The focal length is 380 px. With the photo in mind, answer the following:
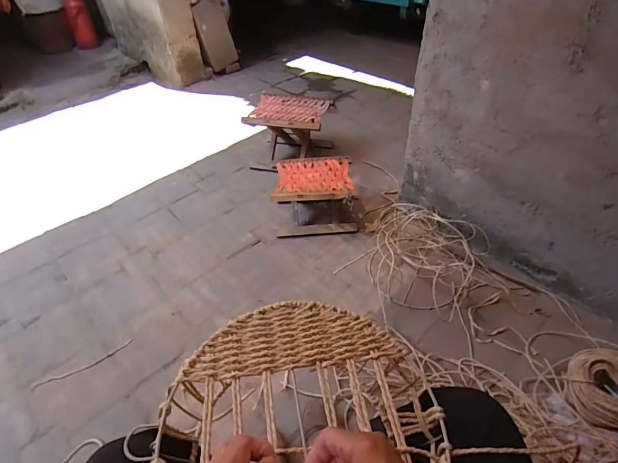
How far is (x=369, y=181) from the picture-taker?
1640 mm

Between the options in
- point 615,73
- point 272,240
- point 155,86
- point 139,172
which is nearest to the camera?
point 615,73

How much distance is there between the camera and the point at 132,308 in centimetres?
115.0

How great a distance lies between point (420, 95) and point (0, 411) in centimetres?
140.1

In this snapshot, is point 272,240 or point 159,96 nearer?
point 272,240

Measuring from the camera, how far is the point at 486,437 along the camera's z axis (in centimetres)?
39.8

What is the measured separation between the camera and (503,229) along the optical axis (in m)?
1.202

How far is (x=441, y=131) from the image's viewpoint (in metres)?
1.175

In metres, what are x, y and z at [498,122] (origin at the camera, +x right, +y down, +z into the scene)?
(0.511, -0.293, 1.029)

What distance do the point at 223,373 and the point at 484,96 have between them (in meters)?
0.972

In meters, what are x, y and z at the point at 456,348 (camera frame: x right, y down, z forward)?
(0.392, 0.313, 1.019)

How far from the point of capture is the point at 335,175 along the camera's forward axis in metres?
1.329

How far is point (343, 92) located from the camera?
2352mm

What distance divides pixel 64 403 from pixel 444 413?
0.941 m

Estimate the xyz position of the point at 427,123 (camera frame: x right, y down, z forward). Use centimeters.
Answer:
(37.0, -33.8, 119.4)

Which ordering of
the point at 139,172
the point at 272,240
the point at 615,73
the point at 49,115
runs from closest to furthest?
the point at 615,73, the point at 272,240, the point at 139,172, the point at 49,115

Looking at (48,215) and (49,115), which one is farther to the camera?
(49,115)

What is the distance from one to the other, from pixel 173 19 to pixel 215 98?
49.0 centimetres

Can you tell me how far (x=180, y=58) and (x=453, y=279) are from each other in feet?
6.880

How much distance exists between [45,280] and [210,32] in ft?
6.232

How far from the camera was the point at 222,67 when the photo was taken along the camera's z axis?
103.48 inches

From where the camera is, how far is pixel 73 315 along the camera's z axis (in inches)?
44.76
